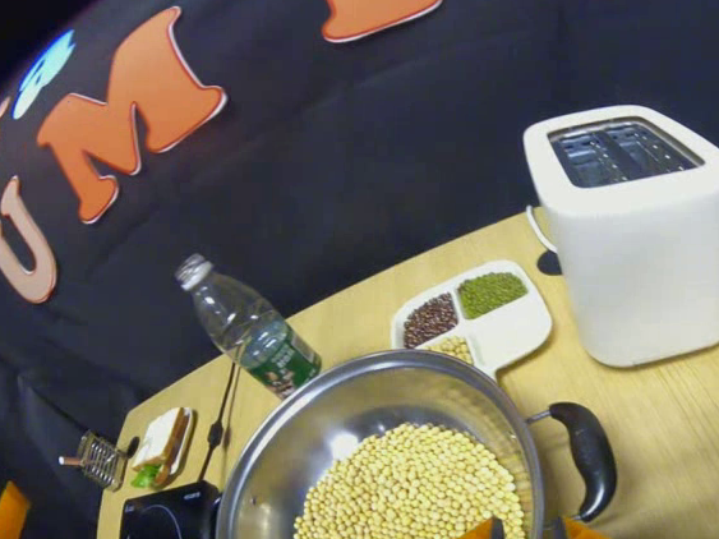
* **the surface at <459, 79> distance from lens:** 51.3 centimetres.
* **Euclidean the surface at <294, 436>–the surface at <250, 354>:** 8.8 centimetres.
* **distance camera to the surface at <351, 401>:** 32.8 centimetres.
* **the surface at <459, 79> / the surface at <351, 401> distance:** 48.3 centimetres.
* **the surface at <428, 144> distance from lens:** 57.3 centimetres.
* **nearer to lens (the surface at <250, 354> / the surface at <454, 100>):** The surface at <250, 354>.
